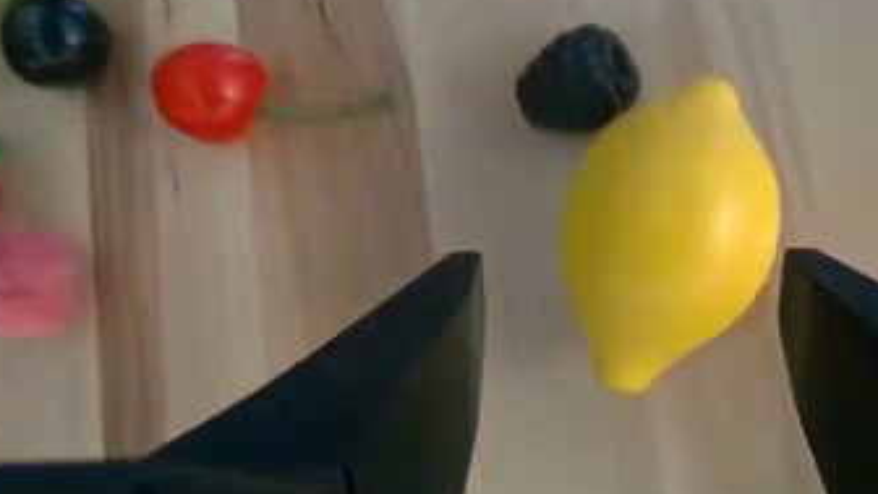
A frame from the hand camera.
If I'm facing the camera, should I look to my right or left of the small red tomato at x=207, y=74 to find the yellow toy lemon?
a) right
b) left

b

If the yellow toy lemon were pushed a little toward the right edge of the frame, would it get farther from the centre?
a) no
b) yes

b

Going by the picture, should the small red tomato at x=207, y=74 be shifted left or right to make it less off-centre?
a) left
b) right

b

